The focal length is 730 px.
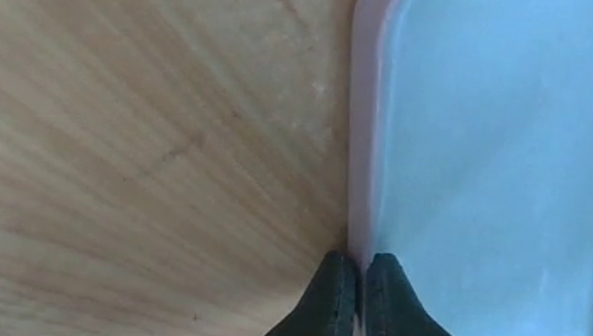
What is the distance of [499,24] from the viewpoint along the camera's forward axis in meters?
0.128

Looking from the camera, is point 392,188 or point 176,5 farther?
point 392,188

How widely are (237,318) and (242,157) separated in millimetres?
36

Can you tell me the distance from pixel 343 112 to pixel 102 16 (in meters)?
0.045

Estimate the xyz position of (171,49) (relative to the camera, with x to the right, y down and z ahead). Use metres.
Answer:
(-0.019, -0.018, 0.115)

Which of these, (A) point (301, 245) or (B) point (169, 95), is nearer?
(B) point (169, 95)

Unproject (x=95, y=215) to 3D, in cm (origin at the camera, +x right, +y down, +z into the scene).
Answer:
(-3.3, 0.8, 12.4)

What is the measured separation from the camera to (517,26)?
5.08 inches

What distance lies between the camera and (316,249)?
0.477ft

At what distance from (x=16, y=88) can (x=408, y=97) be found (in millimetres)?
64

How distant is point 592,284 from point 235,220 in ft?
0.275

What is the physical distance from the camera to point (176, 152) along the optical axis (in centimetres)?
12.4

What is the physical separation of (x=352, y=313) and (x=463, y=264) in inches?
1.74

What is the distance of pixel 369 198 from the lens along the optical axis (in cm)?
13.6

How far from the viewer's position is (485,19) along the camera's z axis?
0.127m

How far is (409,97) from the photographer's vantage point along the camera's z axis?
13.0 centimetres

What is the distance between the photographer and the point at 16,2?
10.4 cm

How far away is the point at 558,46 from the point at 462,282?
0.053m

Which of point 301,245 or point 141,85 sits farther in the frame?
point 301,245

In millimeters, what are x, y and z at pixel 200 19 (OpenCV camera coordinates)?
(-15, -23, 115)

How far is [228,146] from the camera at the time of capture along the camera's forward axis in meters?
0.127
